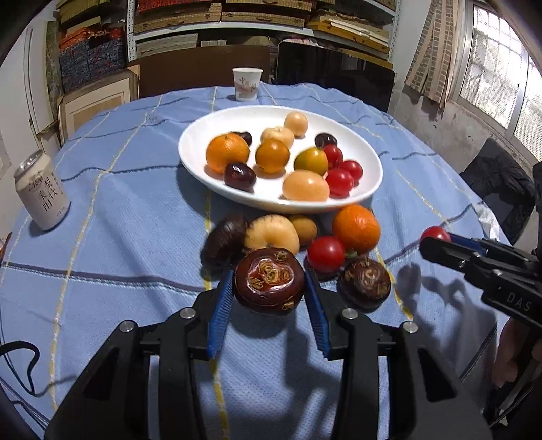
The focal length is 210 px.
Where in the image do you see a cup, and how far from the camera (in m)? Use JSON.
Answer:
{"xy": [247, 83], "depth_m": 0.407}

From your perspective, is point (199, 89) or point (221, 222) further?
point (199, 89)

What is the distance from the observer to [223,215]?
0.19 m

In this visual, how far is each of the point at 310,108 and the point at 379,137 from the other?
197mm

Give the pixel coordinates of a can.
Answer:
(42, 191)

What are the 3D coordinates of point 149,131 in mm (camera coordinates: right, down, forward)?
(-217, -169, 312)

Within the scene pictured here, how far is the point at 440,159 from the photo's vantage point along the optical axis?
0.34 m

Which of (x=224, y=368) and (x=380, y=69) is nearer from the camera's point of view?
(x=224, y=368)

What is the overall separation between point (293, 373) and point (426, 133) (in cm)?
174.6

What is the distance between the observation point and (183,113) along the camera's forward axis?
374mm

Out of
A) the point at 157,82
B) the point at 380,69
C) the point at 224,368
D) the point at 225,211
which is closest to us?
the point at 224,368

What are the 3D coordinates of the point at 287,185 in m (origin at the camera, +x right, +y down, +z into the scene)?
(0.017, -0.033, 0.180)

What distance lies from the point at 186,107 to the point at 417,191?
49.3 cm

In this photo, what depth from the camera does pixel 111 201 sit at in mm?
186

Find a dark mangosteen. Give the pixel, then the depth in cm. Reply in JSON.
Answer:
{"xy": [269, 286], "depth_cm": 10.5}

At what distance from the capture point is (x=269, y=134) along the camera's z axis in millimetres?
236

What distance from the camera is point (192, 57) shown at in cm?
88.2

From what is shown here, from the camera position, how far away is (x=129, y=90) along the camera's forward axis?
83.5 cm

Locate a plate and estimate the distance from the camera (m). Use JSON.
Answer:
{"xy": [203, 135], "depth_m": 0.256}

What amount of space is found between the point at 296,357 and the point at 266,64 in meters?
1.43

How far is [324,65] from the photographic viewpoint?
3.375ft
